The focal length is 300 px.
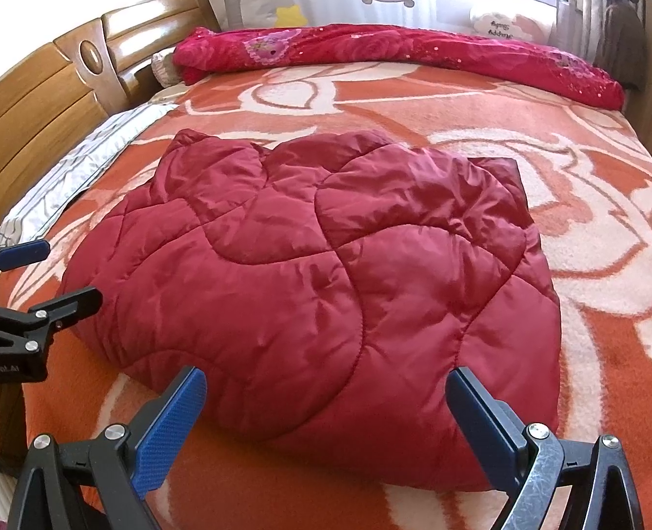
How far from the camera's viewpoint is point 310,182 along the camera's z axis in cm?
26.2

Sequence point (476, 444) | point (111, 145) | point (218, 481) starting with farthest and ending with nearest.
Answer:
1. point (111, 145)
2. point (218, 481)
3. point (476, 444)

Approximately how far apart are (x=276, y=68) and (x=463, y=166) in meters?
0.965

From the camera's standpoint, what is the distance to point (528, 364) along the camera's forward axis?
0.147m

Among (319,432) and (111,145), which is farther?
(111,145)

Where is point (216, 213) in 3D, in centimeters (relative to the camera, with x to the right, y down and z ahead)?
(-9.9, -4.8, 25.9)

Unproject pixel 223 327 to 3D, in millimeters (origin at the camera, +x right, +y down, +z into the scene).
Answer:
(-64, 39, 177)

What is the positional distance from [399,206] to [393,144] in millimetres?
112

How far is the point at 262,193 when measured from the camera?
259 mm

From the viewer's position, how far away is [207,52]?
36.70 inches

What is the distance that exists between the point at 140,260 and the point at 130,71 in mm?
1327

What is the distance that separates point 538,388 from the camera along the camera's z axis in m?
0.135

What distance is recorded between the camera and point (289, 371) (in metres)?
0.161

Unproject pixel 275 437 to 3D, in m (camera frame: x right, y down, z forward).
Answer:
(-0.031, 0.105, 0.161)

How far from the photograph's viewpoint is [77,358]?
0.269 meters

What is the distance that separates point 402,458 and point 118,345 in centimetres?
22.7

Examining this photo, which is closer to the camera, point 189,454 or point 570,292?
point 189,454

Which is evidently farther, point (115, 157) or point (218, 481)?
point (115, 157)

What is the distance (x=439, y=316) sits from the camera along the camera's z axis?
0.578ft

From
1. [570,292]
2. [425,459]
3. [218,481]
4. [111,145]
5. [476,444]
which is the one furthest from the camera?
[111,145]

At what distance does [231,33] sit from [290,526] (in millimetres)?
1484

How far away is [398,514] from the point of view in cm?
15.3

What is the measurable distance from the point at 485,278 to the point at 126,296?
280mm
